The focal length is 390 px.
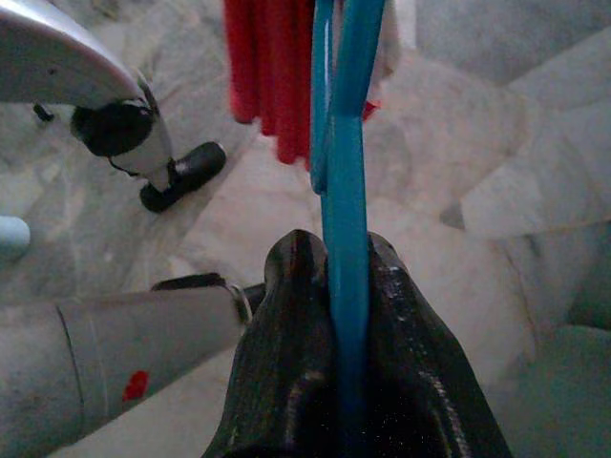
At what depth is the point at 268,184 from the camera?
2.341 ft

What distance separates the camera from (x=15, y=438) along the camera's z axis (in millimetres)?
173

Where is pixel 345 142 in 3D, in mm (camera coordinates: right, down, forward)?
(8, -18, 76)

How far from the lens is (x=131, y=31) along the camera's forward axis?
2.506 feet

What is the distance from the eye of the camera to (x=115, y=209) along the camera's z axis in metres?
0.734

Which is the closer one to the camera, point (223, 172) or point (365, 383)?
point (365, 383)

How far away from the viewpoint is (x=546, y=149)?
2.273 feet

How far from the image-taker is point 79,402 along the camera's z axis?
0.642ft

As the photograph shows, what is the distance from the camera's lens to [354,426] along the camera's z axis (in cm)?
6.4

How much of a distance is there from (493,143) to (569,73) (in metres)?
0.197

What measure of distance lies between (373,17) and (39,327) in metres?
0.209

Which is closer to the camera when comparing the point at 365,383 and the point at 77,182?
the point at 365,383

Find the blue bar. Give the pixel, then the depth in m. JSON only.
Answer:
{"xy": [346, 239], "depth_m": 0.070}

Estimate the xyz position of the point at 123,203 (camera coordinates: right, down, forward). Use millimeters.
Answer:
(-349, -54, 733)

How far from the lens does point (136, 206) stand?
0.730 m

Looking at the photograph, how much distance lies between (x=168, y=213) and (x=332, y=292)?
2.313 feet

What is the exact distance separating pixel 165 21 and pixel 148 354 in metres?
0.742

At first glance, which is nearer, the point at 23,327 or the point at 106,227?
the point at 23,327
